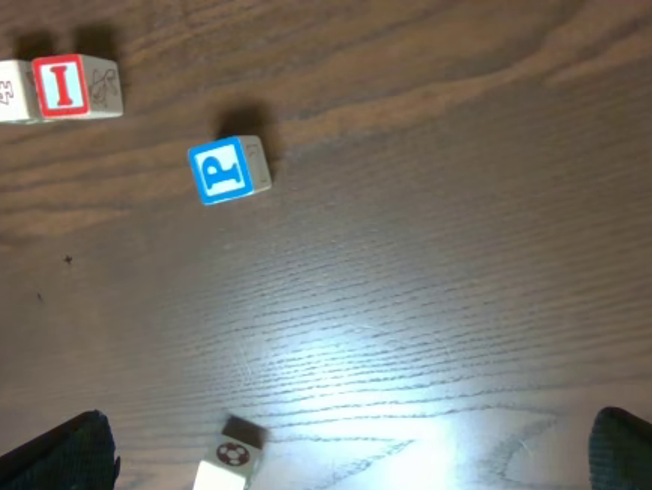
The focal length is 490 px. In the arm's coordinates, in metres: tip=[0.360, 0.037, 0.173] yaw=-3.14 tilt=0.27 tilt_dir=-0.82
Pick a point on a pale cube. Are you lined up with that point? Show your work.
Pale cube: at (75, 77)
Spot straight below the gripper: (406, 254)
Offset right in the image ~ -0.171 m
Offset up in the image ~ 0.092 m
Image right, in the arm's axes = (cos(yaw), sin(yaw)) = (cos(-3.14), sin(-3.14)) = (-1.000, -0.002)
Image up, in the arm's axes = (-sin(yaw), cos(yaw)) = (0.002, -1.000)
Move = offset right * image right + offset up * image up = -0.171 * (-1.000, -0.002) + 0.092 * (0.002, -1.000) = (0.171, -0.092) m
New position = tip + move = (0.360, 0.037) + (0.171, -0.092) = (0.531, -0.055) m
Distance to move = sqrt(0.171**2 + (-0.092)**2) = 0.194 m
Lined up (within 0.02 m)? 0.194 >= 0.02, so no
